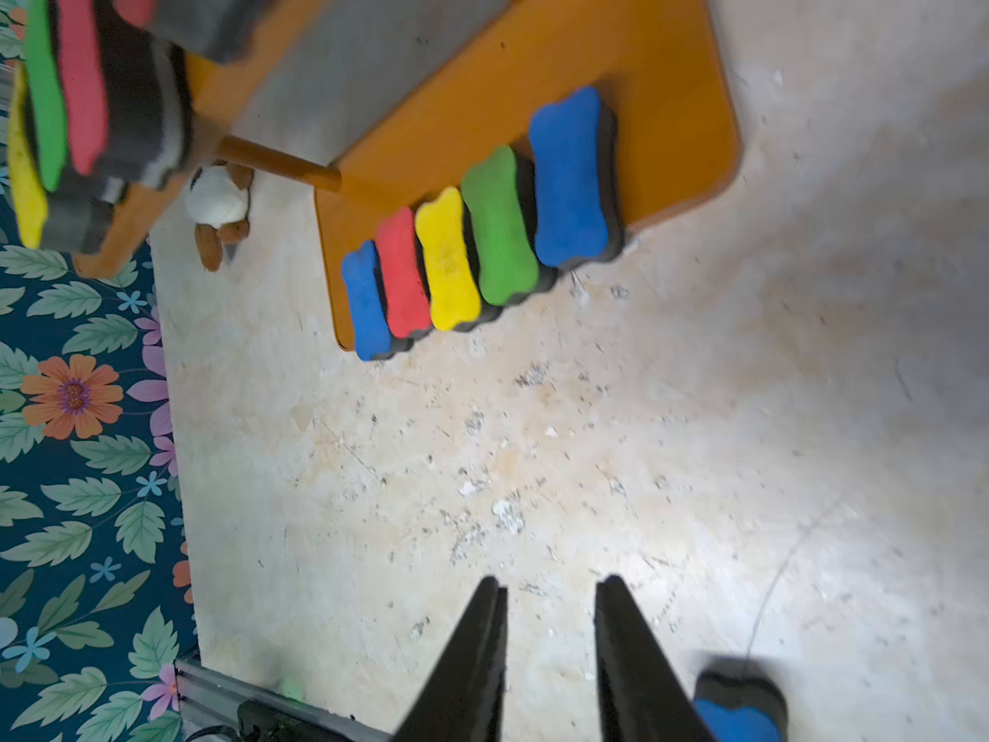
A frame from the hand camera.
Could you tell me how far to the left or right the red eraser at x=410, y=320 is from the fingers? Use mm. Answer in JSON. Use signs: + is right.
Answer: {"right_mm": -76}
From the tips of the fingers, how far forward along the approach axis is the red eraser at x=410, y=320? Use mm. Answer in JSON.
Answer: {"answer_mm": 164}
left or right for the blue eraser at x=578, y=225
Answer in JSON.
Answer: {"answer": "right"}
